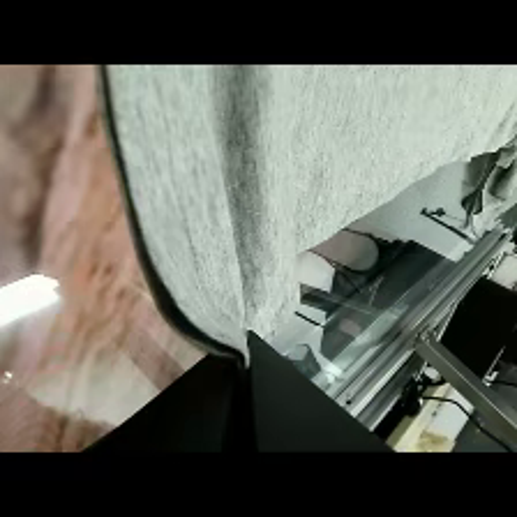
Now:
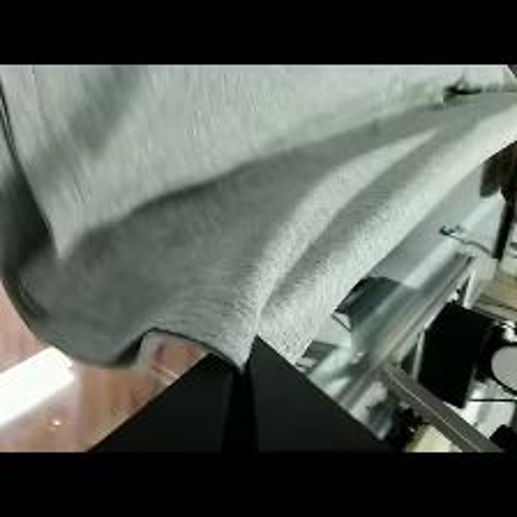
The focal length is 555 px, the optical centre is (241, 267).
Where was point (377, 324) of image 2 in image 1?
[423, 287]
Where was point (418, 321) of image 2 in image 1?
[452, 293]
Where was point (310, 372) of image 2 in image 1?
[363, 329]
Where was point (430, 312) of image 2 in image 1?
[464, 285]
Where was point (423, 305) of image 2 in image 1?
[458, 277]
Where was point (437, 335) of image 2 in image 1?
[465, 311]
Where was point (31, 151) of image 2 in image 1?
out of view
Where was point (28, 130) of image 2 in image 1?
out of view
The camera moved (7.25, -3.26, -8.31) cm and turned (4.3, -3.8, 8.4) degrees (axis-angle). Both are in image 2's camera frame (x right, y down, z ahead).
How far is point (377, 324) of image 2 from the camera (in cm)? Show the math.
In image 1: (423, 287)
Lens distortion: small
Corrected for the turn = (423, 287) rotated by (-4.3, 3.8, -8.4) degrees = (470, 299)
Parallax in x = 470 - 377 = 93 px
Pixels from centre = 470 - 241 = 229 px
Depth = (focal length * move right - pixels from centre * move ahead) / parallax = (555 * 7.25 - 229 * (-8.31)) / 93 = (4023.75 - (-1902.99)) / 93 = 5926.74 / 93 = 63.7 cm
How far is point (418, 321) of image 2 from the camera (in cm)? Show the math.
In image 1: (452, 293)
Lens distortion: small
Corrected for the turn = (452, 293) rotated by (-4.3, 3.8, -8.4) degrees = (501, 301)
Parallax in x = 501 - 418 = 83 px
Pixels from centre = 501 - 241 = 260 px
Depth = (focal length * move right - pixels from centre * move ahead) / parallax = (555 * 7.25 - 260 * (-8.31)) / 83 = (4023.75 - (-2160.6)) / 83 = 6184.35 / 83 = 74.5 cm
